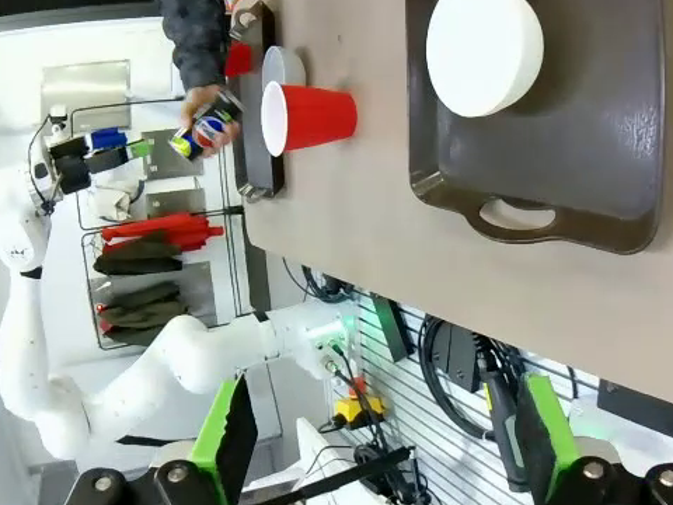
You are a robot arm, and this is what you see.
Where along the depth axis is the surface at (383, 98), counting from the camera? -> 0.599 m.
Where along the depth axis is the surface at (84, 25), counting from the camera? -> 3.892 m.
Where along the depth axis is the surface at (480, 282), counting from the camera? -> 0.489 m.
Where along the depth axis is the surface at (645, 146), counting from the camera? -> 0.295 m.
Where along the depth axis is the surface at (27, 441), counting from the camera? -> 4.221 m.
